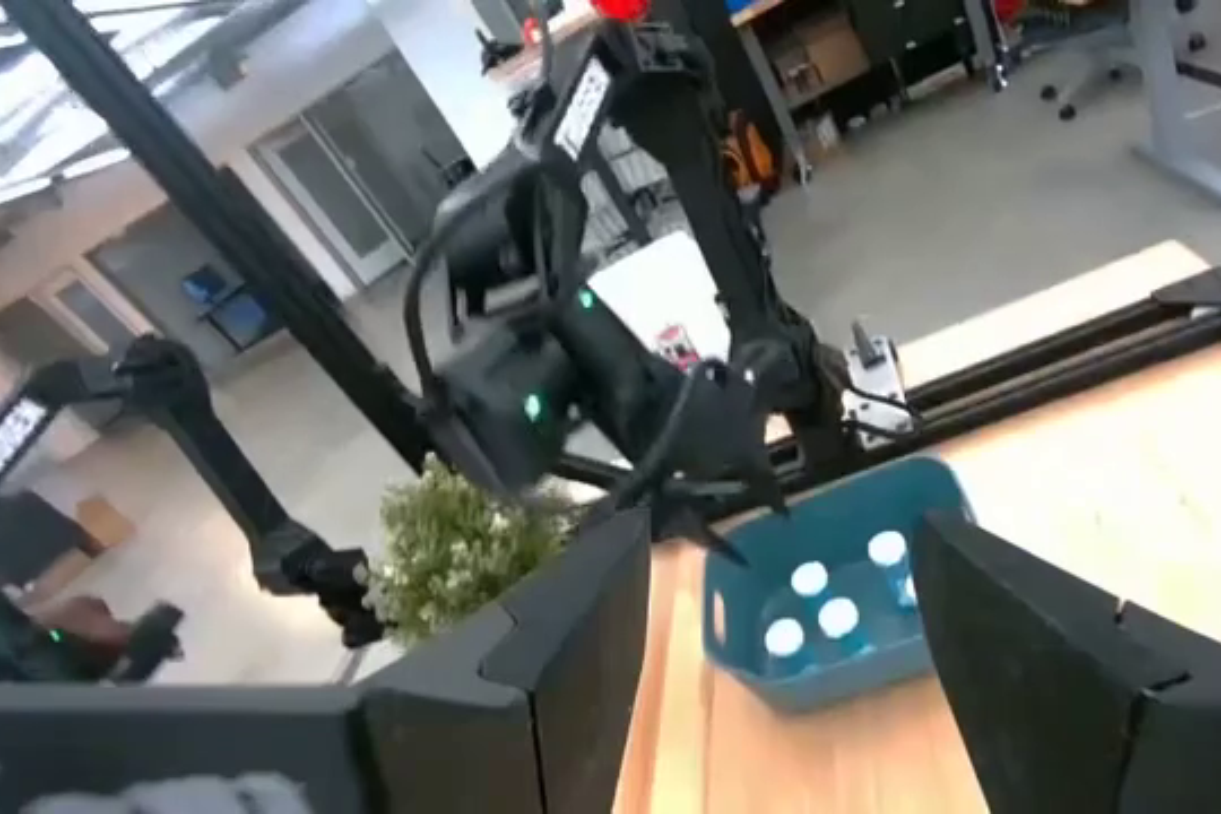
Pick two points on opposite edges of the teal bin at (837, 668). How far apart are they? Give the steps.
Physical size ≈ 15.4 cm
Opposite edges: (810, 499), (873, 687)
Apparent size = sqrt((873 - 810)^2 + (687 - 499)^2) = 198 px
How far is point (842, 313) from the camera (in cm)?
279.0
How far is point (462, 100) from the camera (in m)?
4.530
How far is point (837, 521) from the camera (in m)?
0.590
